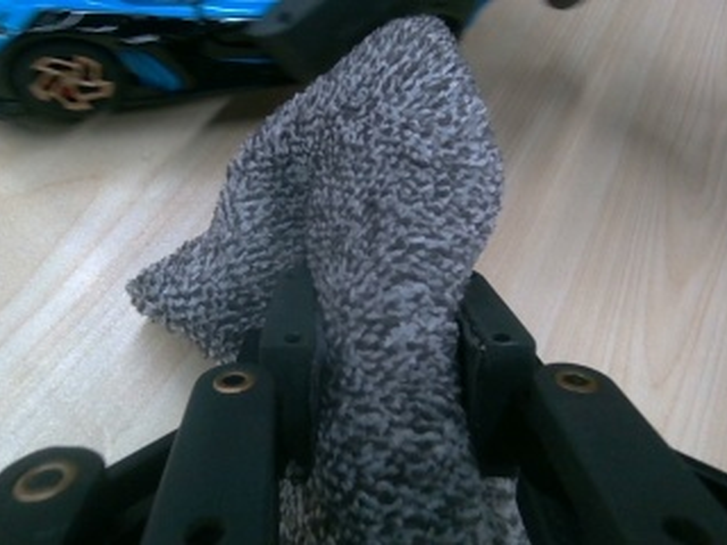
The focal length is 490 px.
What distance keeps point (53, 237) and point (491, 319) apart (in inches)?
4.11

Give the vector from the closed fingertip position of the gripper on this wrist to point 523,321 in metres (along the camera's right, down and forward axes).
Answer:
(0.048, 0.008, 0.043)

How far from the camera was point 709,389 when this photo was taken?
0.572 feet

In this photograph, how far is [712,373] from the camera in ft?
0.584

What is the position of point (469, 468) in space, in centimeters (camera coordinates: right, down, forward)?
(1.5, 2.7, 6.9)

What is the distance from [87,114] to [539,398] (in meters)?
0.129

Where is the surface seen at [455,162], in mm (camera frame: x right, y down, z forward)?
(15, -19, 85)

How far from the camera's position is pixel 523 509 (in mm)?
70

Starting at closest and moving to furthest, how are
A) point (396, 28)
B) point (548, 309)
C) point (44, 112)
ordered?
point (396, 28) < point (44, 112) < point (548, 309)

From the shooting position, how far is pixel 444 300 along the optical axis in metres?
0.078

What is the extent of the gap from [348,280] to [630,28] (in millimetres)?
250

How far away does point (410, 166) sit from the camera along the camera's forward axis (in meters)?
0.083

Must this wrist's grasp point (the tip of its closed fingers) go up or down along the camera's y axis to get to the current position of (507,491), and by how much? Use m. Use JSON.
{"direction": "down", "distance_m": 0.025}

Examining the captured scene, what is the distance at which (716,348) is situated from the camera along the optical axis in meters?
0.183

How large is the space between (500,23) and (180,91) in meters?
0.147

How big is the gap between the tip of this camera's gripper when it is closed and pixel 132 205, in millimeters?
68

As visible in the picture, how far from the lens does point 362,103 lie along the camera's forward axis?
0.088m

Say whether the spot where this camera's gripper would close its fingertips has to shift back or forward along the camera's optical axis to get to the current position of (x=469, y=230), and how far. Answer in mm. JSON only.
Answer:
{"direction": "back", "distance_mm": 31}

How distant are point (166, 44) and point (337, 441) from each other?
0.356 feet

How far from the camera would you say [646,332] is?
0.572 ft

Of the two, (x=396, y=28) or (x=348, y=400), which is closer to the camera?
(x=348, y=400)

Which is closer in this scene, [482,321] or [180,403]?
[482,321]

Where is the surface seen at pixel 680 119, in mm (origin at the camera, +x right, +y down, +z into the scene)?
(144, -70, 234)

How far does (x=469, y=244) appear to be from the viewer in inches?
3.28

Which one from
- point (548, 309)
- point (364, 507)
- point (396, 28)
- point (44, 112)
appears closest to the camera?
point (364, 507)

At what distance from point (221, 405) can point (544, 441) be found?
0.041m
